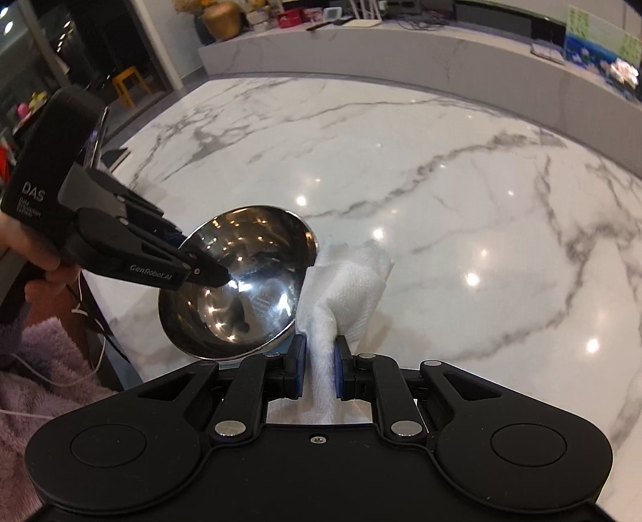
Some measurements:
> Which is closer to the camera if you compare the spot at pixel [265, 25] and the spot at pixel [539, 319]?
the spot at pixel [539, 319]
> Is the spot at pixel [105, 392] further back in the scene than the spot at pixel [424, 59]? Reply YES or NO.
NO
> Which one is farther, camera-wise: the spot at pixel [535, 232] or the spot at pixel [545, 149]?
the spot at pixel [545, 149]
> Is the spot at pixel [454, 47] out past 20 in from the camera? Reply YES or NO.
YES
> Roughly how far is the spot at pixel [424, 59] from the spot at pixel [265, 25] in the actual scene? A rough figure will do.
50 in
